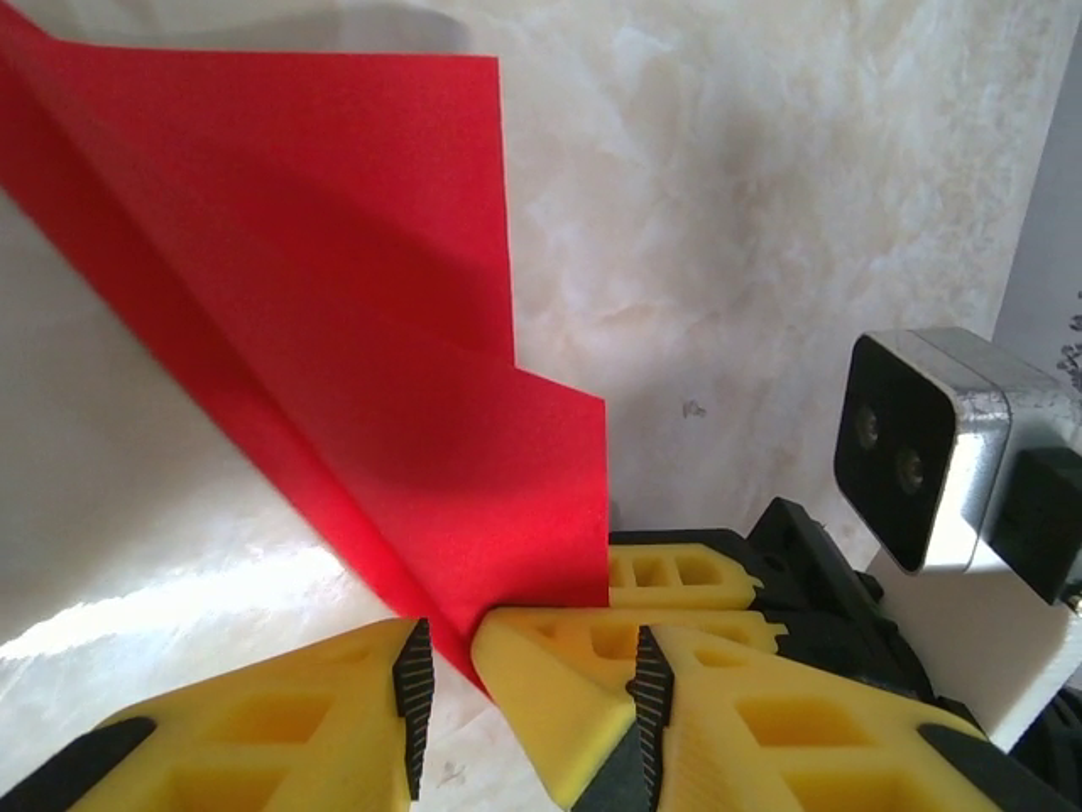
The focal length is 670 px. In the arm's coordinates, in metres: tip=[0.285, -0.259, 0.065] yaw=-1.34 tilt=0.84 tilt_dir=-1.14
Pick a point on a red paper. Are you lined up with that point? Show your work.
Red paper: pixel (288, 219)
Where the gripper would land, going straight down: (339, 535)
Offset right in the image ≈ -0.006 m
Offset up in the image ≈ 0.059 m
Image right, in the arm's axes = (cos(yaw), sin(yaw)) = (cos(-1.34), sin(-1.34)) = (0.229, -0.973)
Image up, in the arm's axes = (-sin(yaw), cos(yaw)) = (0.973, 0.229)
Move = offset right · image right + offset up · image up = -0.006 · (0.229, -0.973) + 0.059 · (0.973, 0.229) = (0.056, 0.019) m
New position = tip + move = (0.285, -0.259) + (0.056, 0.019) = (0.341, -0.240) m
Distance to move = √(0.056² + 0.019²) = 0.059 m
Lined up (within 0.02 m)? 0.059 ≥ 0.02, so no
